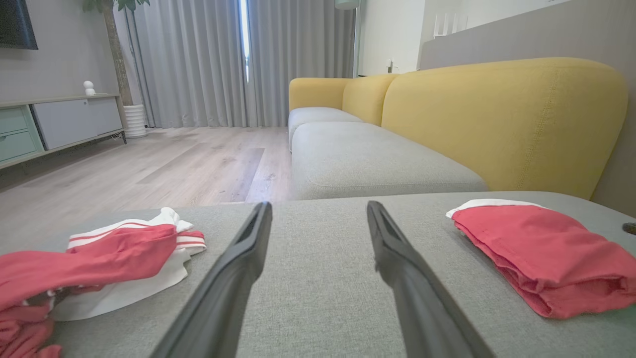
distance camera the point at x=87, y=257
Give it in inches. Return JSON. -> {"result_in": 8.2}
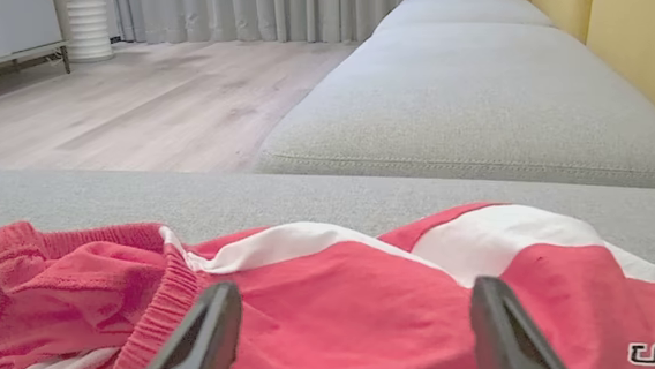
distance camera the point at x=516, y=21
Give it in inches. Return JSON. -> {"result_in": 65.3}
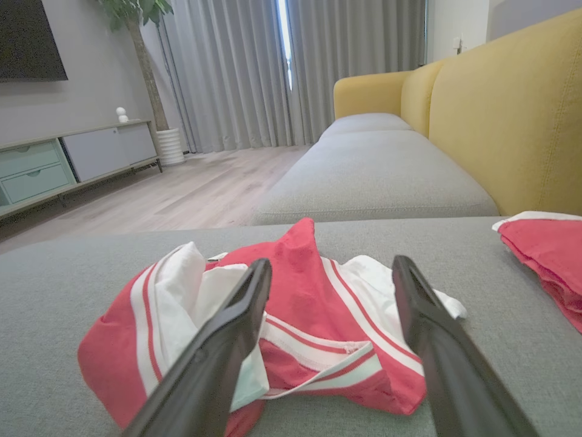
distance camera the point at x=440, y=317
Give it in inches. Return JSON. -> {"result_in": 2.8}
